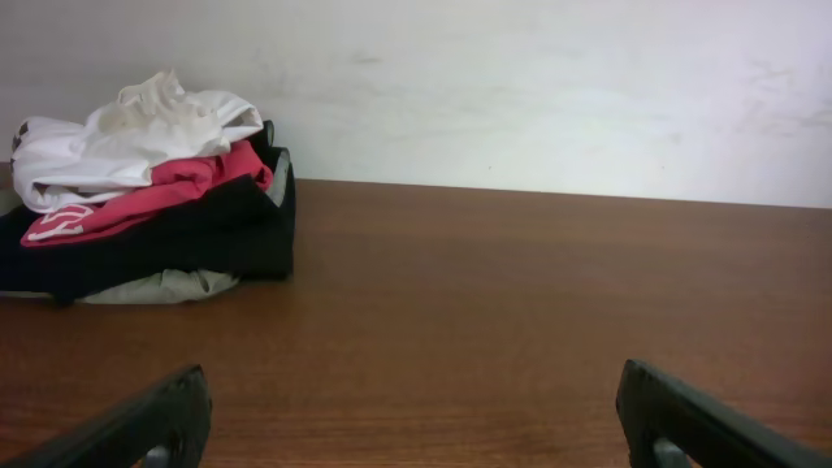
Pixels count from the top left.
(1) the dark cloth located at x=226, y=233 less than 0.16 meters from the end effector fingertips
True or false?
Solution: False.
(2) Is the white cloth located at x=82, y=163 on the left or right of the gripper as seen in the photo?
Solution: The white cloth located at x=82, y=163? left.
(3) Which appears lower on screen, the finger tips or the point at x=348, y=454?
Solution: The point at x=348, y=454 is lower in the picture.
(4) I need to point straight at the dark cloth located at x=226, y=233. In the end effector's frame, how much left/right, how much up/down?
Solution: To line the gripper up with the dark cloth located at x=226, y=233 in its own frame, it should move 17.7 centimeters to the left and 9.7 centimeters down.
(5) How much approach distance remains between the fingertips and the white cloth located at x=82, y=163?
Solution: 30.2 centimeters or so.
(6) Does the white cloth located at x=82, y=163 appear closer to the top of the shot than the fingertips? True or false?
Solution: True.
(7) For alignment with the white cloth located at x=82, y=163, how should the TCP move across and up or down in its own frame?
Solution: Move the gripper 30.8 centimeters to the left and 3.7 centimeters down.
